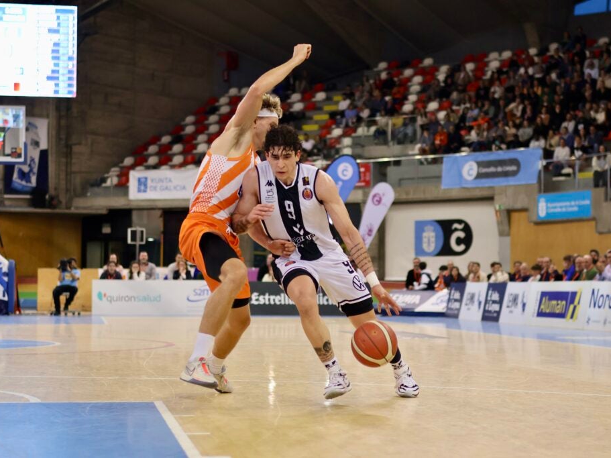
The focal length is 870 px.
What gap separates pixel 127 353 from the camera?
10301mm

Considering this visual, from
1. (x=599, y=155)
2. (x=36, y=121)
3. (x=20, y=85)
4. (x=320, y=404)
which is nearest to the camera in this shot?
(x=320, y=404)

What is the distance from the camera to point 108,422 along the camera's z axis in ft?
17.0

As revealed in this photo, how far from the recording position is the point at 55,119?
36293mm

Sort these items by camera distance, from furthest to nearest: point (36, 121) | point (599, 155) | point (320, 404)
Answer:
point (36, 121) → point (599, 155) → point (320, 404)

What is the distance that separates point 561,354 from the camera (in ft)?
35.8

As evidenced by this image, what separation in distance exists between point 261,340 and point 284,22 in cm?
2593

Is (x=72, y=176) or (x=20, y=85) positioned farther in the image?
(x=72, y=176)

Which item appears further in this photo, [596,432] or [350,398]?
[350,398]

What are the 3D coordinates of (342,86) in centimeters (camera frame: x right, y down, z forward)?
(165, -636, 3910)

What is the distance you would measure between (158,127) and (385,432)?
35.6 m

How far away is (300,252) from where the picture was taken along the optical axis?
6605mm

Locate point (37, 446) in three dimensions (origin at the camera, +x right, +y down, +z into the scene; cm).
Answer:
(-136, 111, 443)

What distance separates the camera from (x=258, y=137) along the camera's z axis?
268 inches

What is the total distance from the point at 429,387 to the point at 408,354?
137 inches

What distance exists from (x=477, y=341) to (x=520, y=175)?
453 inches

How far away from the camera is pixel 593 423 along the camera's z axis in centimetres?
536

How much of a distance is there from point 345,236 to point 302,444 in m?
2.11

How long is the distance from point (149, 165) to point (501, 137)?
15.4 m

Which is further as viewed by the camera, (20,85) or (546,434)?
(20,85)

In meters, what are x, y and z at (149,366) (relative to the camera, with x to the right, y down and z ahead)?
(-1.56, 1.38, 8.75)

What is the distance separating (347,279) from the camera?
6571mm

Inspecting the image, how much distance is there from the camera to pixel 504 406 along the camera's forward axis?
6.05m
